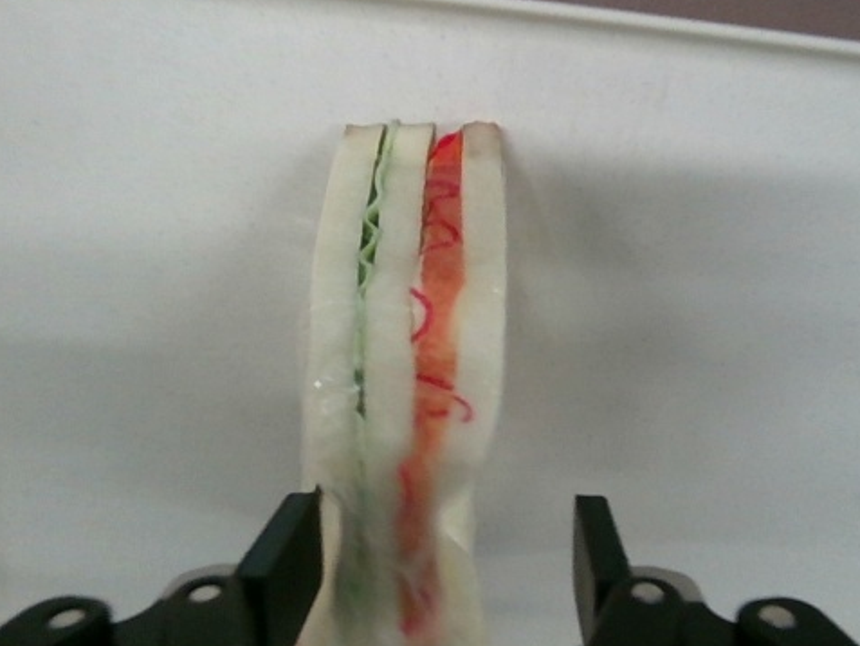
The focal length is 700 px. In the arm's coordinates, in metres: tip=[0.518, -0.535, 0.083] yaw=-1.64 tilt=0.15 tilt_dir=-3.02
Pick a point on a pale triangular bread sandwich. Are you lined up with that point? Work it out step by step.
Pale triangular bread sandwich: at (408, 401)
Spot straight below the gripper: (450, 524)
Error right in the image ~ -0.007 m
Error up in the image ~ 0.036 m
Image right, in the arm's axes = (cos(yaw), sin(yaw)) = (cos(-1.64), sin(-1.64)) = (-0.069, -0.998)
Image up, in the arm's axes = (-sin(yaw), cos(yaw)) = (0.998, -0.069)
Move = error right * image right + error up * image up = -0.007 * (-0.069, -0.998) + 0.036 * (0.998, -0.069) = (0.036, 0.005) m
New position = tip + move = (0.518, -0.535) + (0.036, 0.005) = (0.554, -0.530) m
Length of the move = sqrt(0.036**2 + 0.005**2) = 0.036 m
Lined up (within 0.02 m)? 0.036 >= 0.02, so no
